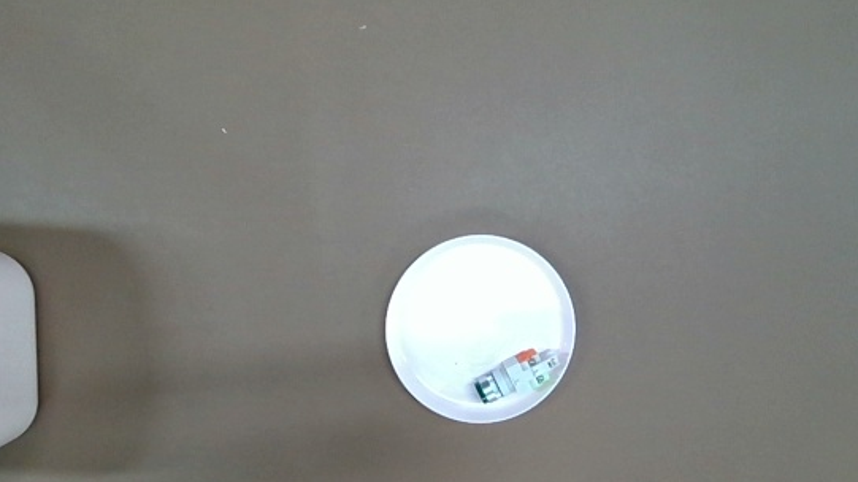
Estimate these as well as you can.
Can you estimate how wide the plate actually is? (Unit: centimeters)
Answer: 18.7
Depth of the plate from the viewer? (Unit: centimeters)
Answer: 61.1
